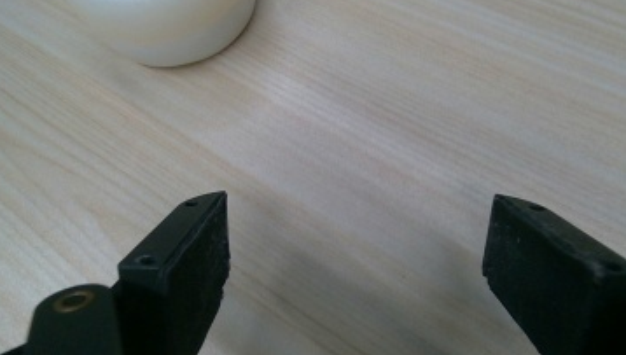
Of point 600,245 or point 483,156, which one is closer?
point 600,245

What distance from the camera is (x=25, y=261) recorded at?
0.416ft

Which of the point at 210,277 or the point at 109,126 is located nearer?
the point at 210,277

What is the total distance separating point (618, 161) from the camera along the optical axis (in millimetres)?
118

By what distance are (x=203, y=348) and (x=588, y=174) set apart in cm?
13.1

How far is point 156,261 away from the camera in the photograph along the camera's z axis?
6.5cm

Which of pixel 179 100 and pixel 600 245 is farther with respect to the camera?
pixel 179 100

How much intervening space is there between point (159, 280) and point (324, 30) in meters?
0.115

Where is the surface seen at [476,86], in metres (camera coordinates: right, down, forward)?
(0.057, -0.032, 0.132)

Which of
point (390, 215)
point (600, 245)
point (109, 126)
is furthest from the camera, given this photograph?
point (109, 126)

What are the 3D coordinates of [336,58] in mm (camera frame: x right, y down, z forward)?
(9, -44, 141)

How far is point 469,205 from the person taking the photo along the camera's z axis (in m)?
0.118

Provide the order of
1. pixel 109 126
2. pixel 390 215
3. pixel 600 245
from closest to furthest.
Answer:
pixel 600 245 → pixel 390 215 → pixel 109 126

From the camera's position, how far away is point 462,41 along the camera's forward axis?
5.45 inches

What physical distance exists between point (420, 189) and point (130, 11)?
10.6 cm

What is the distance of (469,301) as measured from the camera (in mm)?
109

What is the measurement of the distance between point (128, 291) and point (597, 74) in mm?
154

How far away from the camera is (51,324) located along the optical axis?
0.184ft

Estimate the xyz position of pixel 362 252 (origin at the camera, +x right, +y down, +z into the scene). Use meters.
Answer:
(0.015, 0.023, 0.117)

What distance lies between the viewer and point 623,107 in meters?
0.124

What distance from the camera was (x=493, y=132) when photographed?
0.412ft

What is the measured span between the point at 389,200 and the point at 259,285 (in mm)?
49
